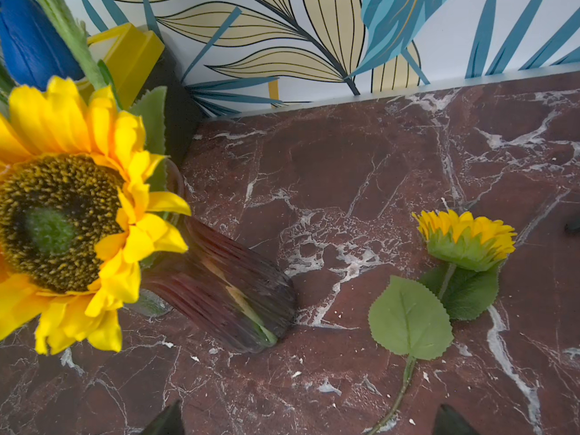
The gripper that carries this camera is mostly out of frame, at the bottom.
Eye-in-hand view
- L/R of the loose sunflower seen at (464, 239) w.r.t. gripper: right
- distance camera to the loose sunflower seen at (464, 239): 10.9 inches
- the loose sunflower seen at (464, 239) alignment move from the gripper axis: 5.7 inches right; 1.1 inches down
